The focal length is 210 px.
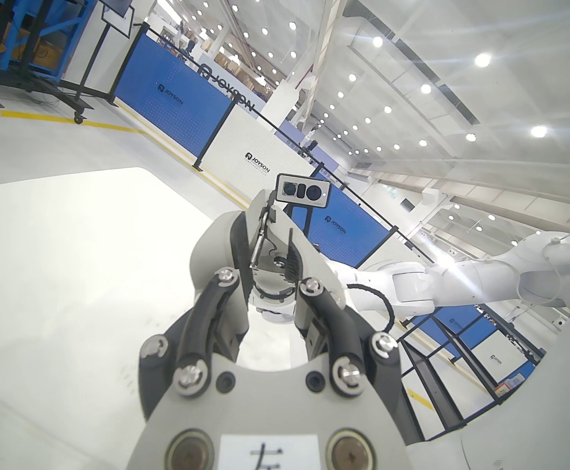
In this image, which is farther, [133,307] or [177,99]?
[177,99]

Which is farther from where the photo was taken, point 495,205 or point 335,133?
point 335,133

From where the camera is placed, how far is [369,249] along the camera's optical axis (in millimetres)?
3342

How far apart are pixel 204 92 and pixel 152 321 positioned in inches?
126.25

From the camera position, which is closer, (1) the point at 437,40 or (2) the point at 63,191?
(2) the point at 63,191

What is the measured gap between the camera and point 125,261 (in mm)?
352

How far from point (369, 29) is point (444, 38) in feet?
5.277

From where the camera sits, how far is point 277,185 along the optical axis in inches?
10.52

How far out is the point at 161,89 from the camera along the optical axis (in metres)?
2.699

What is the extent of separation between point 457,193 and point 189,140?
6.602 metres

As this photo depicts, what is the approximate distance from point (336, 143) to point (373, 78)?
2.200m

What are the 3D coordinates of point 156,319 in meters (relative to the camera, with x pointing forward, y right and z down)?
(0.313, -0.181, 0.128)

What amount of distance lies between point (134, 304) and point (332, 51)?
280.70 inches

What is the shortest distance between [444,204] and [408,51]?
370.1cm

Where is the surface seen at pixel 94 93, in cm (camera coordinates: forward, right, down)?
(250.7, -232.7, -179.0)

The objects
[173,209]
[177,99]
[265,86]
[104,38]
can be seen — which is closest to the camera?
[173,209]

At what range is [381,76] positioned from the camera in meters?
4.901

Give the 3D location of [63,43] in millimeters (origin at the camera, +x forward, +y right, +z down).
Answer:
(1862, -2183, -1947)

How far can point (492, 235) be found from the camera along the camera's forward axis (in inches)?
211.93

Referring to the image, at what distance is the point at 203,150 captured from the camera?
2.973 m

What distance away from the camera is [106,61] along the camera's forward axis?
2397 mm

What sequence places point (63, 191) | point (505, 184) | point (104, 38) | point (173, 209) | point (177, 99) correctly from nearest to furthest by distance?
point (63, 191) → point (173, 209) → point (104, 38) → point (177, 99) → point (505, 184)

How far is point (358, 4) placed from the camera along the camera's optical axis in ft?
12.754
